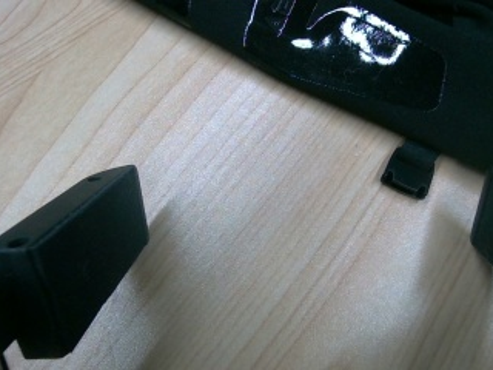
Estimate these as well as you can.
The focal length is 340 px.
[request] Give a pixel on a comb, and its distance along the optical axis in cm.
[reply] The camera can't see the comb from here.
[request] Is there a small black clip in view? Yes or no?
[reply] Yes
